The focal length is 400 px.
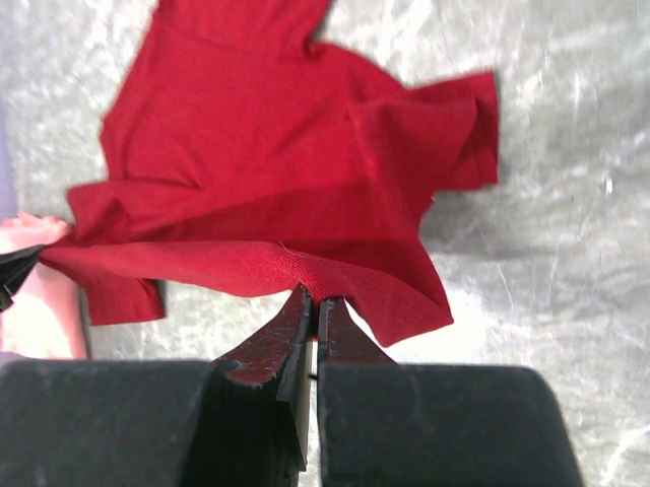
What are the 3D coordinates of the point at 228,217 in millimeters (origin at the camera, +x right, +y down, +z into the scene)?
(-111, -25, 420)

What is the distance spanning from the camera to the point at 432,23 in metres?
0.294

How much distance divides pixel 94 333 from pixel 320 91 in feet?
1.649

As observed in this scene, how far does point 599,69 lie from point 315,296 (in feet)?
0.800

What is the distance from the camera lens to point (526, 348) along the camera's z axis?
0.935 ft

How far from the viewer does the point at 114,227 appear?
0.520 metres

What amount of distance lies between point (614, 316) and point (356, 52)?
0.892ft

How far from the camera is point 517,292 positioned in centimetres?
28.4

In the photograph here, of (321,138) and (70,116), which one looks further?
(70,116)

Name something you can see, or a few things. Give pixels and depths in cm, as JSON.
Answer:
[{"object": "hem", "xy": [305, 270], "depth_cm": 14.4}]

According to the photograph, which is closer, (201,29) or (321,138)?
(321,138)

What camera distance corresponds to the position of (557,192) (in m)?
0.265

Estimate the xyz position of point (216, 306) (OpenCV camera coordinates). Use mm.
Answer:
(-131, 74, 448)

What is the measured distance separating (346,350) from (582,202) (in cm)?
24.2

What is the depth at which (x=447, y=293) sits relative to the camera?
0.311 m

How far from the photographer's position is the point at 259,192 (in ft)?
1.301

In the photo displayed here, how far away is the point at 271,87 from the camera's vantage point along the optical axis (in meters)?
0.374

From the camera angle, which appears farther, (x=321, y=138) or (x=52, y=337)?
(x=52, y=337)
